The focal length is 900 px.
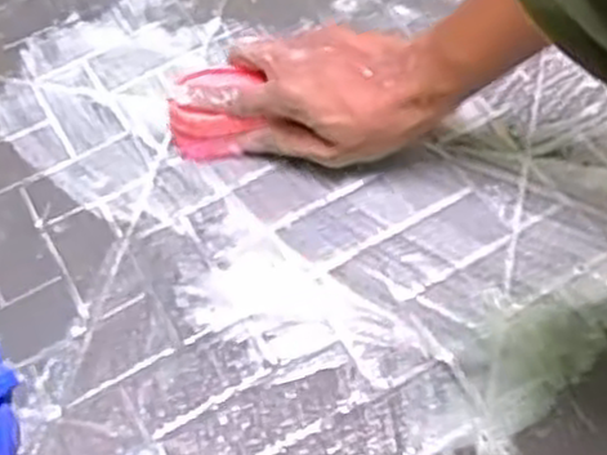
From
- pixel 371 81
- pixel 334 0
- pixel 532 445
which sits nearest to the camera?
pixel 532 445

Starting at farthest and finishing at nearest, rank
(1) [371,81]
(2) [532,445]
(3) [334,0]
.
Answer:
(3) [334,0]
(1) [371,81]
(2) [532,445]

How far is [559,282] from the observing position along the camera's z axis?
56.1cm

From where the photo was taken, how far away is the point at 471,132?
62.9 cm

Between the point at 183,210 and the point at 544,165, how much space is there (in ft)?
0.804

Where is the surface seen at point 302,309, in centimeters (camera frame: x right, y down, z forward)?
(-0.1, 5.1, 56.0)

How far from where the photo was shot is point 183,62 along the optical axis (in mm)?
683

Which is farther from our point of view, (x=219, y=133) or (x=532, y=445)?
(x=219, y=133)

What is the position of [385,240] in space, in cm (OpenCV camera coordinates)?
(5.3, 0.8, 58.5)

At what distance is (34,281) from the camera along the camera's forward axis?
585 mm

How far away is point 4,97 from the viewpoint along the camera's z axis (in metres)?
0.675

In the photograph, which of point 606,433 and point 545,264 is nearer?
point 606,433

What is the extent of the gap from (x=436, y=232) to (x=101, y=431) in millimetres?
244

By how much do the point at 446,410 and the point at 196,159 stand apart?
0.803 ft

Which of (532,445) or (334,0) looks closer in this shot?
(532,445)

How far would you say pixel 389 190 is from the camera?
1.990ft

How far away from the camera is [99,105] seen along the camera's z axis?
665mm

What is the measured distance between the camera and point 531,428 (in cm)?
51.3

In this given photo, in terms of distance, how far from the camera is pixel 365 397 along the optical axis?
1.724ft

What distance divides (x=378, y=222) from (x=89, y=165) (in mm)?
209

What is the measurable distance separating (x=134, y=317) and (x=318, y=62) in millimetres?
198

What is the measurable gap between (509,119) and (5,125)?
36.5cm

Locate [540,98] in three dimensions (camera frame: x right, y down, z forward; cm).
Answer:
(16.6, -9.0, 63.7)
